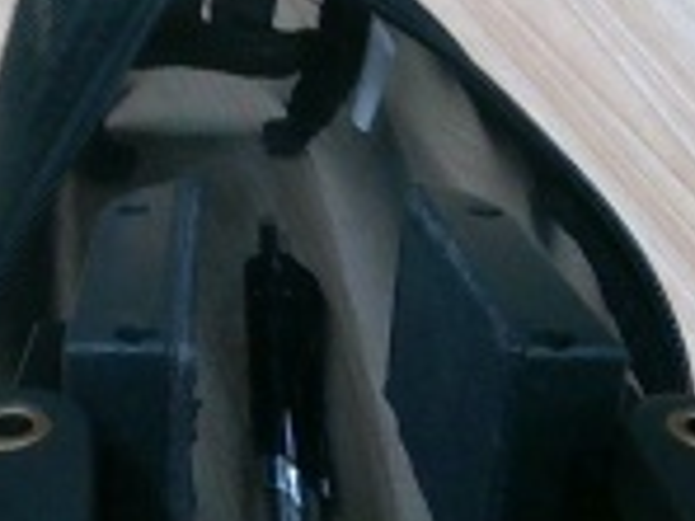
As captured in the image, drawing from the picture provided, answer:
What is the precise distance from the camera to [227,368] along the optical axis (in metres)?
0.200

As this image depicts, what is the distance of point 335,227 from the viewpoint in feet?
0.742

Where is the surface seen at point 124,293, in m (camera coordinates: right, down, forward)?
(-0.018, 0.003, 0.081)

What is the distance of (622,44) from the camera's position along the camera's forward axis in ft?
0.909

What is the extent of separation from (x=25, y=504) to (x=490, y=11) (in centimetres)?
23.3

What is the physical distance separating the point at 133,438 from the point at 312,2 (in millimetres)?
141

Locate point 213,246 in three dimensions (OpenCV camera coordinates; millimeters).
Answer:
(-29, -3, 214)

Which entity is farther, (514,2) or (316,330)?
(514,2)

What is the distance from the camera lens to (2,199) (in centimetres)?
11.0

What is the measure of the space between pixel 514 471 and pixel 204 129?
162 millimetres

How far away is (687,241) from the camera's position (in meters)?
0.247

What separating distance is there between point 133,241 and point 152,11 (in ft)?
0.256

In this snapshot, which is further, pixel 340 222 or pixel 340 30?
pixel 340 222

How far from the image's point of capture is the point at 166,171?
22.1cm

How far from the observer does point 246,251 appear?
0.708 ft

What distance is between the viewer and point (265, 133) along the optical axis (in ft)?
0.755

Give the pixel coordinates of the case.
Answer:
[25, 133]
